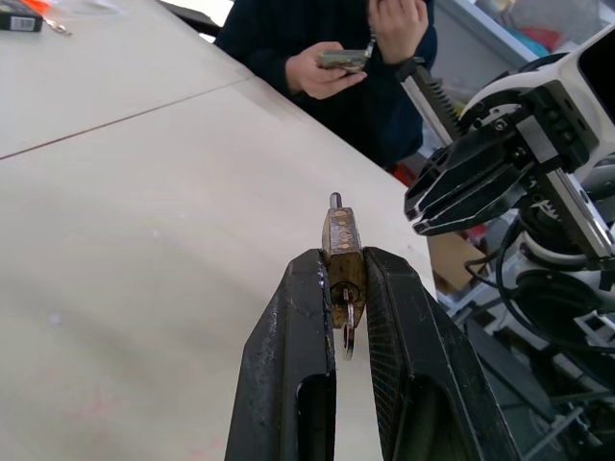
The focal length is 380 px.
How much further from the camera does the brass padlock near (343, 252) appear to be than point (258, 355) in cm?

3.1 cm

Which is at a greater distance from the camera, point (339, 226) or point (567, 76)?

point (567, 76)

Point (365, 42) or point (427, 318): which one is farther away from the camera?

point (365, 42)

how far between the brass padlock near (343, 252) and point (567, 76)
Answer in cm.

12.7 cm

Would you say point (287, 332) is behind point (15, 38), depth-wise, from the camera's view?

no

How much distance lies between point (365, 42) and point (15, 38), point to point in cm?

53.9 cm

